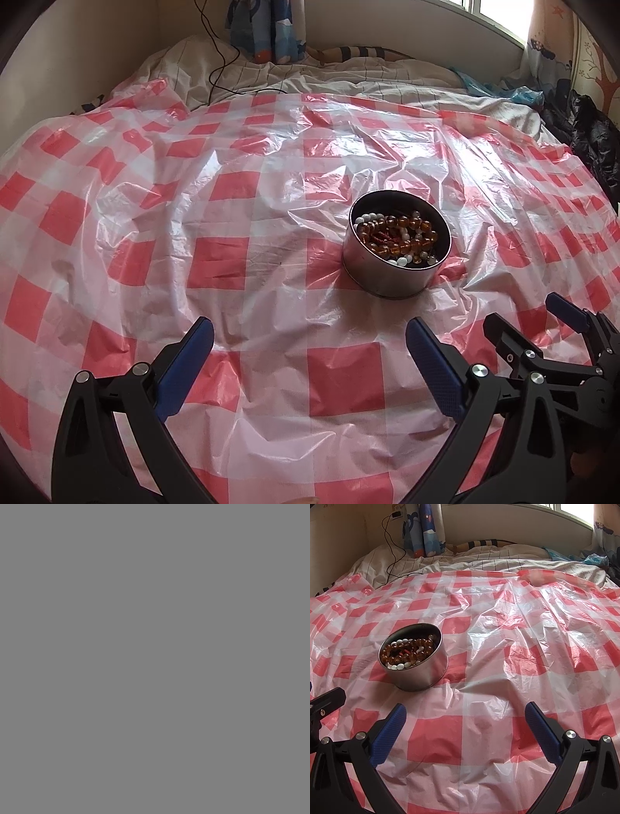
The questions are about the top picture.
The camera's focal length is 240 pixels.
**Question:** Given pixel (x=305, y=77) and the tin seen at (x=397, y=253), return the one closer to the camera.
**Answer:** tin seen at (x=397, y=253)

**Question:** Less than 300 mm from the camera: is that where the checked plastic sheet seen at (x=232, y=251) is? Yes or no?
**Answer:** Yes.

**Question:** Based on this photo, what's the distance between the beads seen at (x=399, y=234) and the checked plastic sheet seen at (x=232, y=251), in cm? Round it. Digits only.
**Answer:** 16

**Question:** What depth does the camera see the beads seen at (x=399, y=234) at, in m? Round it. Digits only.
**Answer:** 0.21

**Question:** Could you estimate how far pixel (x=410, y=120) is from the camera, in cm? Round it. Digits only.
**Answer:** 43

